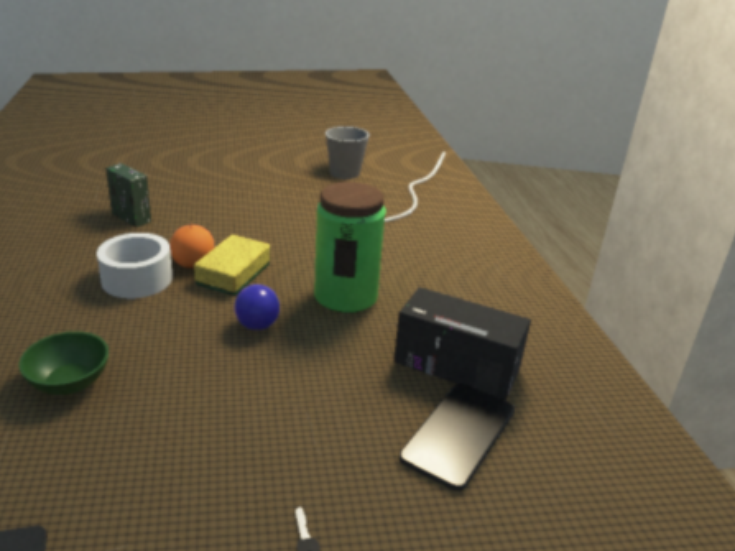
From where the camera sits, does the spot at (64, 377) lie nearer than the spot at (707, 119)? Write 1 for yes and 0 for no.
1
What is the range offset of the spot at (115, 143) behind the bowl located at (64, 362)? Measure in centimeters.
61.6 cm
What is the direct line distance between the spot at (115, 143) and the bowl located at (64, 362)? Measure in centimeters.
74.3 cm
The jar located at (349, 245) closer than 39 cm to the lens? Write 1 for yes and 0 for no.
0
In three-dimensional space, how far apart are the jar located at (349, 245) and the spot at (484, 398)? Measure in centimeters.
23.9 cm
